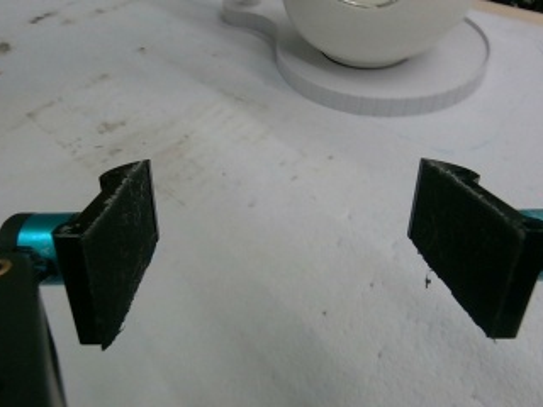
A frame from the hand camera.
Prompt: If I'm looking through this camera, how far away is the bowl near (375, 29)?
Response: 0.234 m

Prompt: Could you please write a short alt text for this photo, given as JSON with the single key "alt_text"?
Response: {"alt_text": "Two black gripper fingers over a scuffed white surface, with a rounded white object on a pale base behind them."}

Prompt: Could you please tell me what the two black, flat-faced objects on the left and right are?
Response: Gripper fingers

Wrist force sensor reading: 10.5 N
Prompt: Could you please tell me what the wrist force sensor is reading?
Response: The wrist force sensor is reading 10.5 N.

Prompt: Looking at this photo, what's the depth of the spot at pixel (526, 234)?
Response: 0.072 m

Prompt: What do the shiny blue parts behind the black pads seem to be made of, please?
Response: Metal, by the look of it

